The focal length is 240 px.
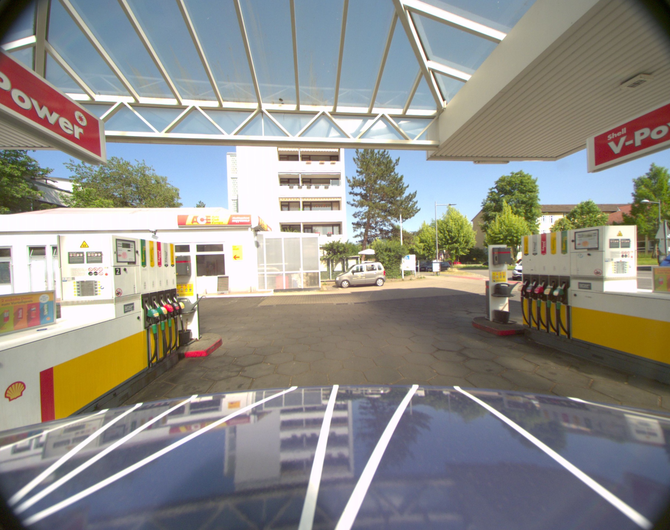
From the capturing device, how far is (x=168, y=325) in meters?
3.60

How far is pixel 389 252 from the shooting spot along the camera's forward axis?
1861 cm

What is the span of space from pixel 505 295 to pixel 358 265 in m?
13.7

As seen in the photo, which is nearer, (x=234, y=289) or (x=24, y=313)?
(x=24, y=313)

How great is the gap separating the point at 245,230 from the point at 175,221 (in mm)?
3559

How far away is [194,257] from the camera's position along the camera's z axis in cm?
1287

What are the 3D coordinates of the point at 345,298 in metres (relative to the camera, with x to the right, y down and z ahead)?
(0.45, 1.50, 11.47)

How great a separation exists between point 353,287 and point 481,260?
177 feet

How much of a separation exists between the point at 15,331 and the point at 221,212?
44.5 feet

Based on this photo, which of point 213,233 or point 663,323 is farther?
point 213,233

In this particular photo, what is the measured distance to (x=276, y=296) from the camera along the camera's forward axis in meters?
12.7

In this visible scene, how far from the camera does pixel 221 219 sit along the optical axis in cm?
1255

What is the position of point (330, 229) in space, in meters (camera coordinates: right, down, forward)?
(-0.67, -4.42, 27.56)

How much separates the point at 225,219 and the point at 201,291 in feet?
13.6

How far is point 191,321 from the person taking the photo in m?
4.53

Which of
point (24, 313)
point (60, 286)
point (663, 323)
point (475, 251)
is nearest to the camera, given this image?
point (24, 313)

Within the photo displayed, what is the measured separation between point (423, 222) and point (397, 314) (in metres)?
49.8

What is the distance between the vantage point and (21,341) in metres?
2.04

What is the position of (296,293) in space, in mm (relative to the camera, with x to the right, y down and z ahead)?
(-2321, 1531, 13757)

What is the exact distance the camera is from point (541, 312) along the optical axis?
4.07 m

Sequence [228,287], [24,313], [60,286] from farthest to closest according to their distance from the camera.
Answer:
[228,287]
[60,286]
[24,313]

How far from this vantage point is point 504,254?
518cm
